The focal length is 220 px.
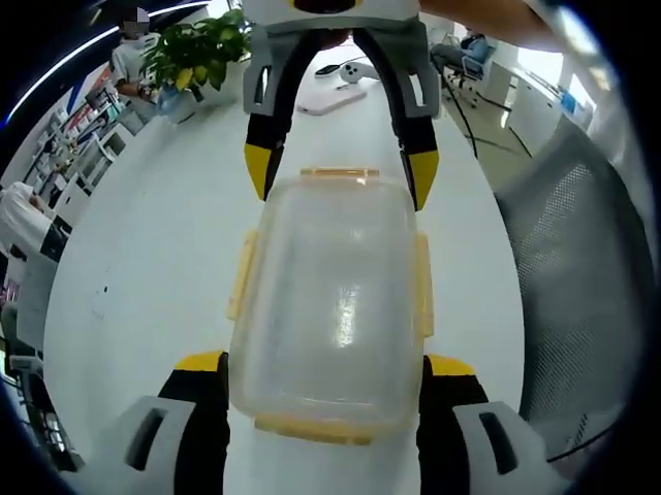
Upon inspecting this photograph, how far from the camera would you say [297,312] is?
0.448 feet

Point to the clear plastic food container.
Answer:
(331, 304)

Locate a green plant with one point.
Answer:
[191,46]

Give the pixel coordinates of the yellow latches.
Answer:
(241, 273)

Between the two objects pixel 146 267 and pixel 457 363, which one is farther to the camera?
pixel 146 267

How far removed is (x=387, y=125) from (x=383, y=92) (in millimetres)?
173

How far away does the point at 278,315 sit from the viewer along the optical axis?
0.449 feet

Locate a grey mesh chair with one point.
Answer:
[578,278]

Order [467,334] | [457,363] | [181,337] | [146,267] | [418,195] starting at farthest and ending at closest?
1. [146,267]
2. [181,337]
3. [467,334]
4. [418,195]
5. [457,363]

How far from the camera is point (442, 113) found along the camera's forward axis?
12.88 inches

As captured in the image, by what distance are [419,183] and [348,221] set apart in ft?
0.201

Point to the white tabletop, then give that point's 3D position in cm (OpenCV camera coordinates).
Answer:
(155,258), at (-23.7, 0.4, 23.4)

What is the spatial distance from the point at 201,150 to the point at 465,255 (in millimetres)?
465

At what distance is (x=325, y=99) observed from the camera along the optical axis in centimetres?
35.7

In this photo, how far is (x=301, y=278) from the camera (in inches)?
5.83

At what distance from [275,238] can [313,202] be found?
4.3 cm

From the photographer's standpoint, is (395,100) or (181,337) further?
(181,337)

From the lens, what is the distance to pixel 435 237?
0.671ft

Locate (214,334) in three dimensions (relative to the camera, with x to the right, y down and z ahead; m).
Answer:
(-0.108, 0.077, 0.182)

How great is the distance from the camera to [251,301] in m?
0.142

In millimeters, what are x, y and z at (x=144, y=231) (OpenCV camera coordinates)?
(-299, -39, 264)

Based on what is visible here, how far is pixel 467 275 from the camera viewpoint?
182 mm
